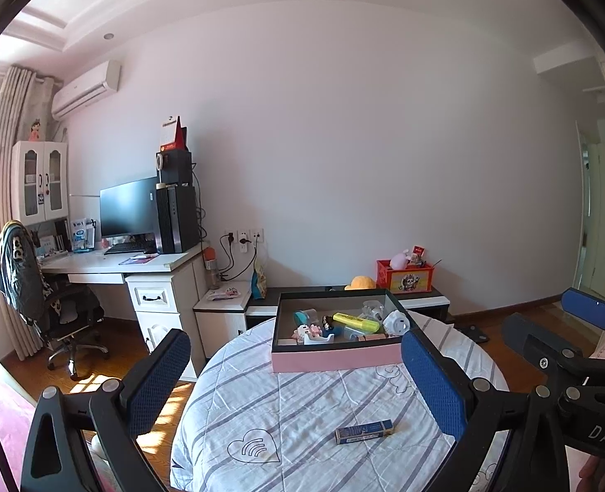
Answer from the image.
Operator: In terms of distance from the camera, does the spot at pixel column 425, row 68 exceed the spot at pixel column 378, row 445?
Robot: Yes.
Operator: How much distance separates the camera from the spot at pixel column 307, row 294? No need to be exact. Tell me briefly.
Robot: Somewhere near 0.6 meters.
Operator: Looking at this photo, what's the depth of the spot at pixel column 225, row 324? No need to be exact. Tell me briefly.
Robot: About 1.3 meters.
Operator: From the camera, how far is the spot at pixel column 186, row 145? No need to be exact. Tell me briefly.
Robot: Looks like 1.4 meters.
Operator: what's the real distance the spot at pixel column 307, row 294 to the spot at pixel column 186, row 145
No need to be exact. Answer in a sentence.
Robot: The distance is about 1.3 meters.
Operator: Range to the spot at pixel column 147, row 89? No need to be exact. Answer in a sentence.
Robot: The camera is 1.4 meters from the spot at pixel column 147, row 89.
